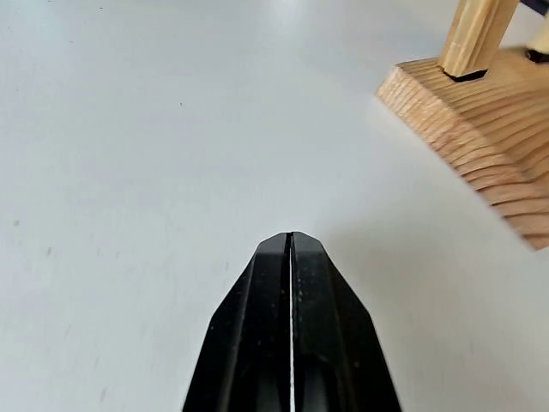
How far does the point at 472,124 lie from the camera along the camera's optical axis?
17.1 centimetres

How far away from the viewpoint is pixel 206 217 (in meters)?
0.126

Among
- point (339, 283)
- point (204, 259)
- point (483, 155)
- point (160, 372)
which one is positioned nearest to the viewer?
point (339, 283)

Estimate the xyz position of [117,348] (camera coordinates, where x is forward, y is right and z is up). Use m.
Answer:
(0.093, -0.059, -0.045)

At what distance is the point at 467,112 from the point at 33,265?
0.839ft

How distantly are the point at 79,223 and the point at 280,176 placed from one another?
99 millimetres

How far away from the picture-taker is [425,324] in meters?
0.114

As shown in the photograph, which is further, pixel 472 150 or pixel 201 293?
pixel 472 150

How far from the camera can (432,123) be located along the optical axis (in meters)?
0.186

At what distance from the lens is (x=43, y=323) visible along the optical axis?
0.308 ft

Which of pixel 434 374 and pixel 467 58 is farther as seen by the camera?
pixel 467 58

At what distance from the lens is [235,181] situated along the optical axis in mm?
141

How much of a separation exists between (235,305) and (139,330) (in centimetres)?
5.6

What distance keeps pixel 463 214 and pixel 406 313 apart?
0.277 feet

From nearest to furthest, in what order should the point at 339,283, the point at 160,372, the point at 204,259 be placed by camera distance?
the point at 339,283, the point at 160,372, the point at 204,259

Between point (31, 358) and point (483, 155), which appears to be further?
point (483, 155)

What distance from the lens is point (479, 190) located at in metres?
0.172

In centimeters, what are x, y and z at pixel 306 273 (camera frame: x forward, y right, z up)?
(6.9, 0.6, -1.3)

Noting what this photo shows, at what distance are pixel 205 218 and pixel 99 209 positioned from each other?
1.88 inches

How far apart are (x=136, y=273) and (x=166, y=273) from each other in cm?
1.2

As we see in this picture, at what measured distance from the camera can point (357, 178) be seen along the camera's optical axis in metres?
0.159

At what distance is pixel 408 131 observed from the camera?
19.5cm

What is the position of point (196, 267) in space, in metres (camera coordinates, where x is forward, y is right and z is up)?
(0.113, -0.037, -0.019)
